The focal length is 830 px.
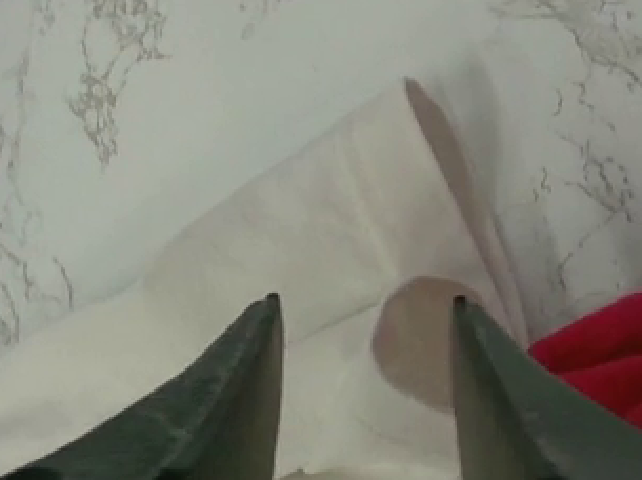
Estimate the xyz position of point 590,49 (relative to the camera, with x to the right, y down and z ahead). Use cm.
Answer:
(7.3, -5.2, 21.8)

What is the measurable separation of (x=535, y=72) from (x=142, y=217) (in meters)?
0.170

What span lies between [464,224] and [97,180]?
193 millimetres

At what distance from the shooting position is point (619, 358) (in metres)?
0.188

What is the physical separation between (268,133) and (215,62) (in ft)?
0.147

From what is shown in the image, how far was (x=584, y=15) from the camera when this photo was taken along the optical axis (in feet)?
0.723

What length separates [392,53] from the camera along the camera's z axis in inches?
10.31

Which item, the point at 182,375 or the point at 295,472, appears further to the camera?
the point at 295,472

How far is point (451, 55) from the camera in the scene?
24.7cm

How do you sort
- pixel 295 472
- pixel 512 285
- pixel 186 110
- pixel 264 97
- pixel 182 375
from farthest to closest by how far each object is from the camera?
pixel 186 110, pixel 264 97, pixel 295 472, pixel 512 285, pixel 182 375

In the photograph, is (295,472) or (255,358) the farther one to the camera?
(295,472)

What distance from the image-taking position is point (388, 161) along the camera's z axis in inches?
8.80

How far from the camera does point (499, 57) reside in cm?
23.5

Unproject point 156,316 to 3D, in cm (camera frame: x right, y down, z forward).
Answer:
(-5.0, 2.4, 26.1)

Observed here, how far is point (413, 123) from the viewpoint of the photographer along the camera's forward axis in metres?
0.225

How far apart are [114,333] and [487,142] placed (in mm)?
136

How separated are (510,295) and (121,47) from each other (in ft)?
0.724

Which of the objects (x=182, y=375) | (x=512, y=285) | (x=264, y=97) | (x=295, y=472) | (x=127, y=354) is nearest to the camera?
(x=182, y=375)

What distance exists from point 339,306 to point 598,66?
9.6cm

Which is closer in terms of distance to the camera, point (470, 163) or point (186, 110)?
point (470, 163)

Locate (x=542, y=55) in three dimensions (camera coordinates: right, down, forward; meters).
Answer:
(0.063, -0.052, 0.227)

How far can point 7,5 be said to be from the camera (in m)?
0.431

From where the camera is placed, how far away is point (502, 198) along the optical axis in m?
0.227
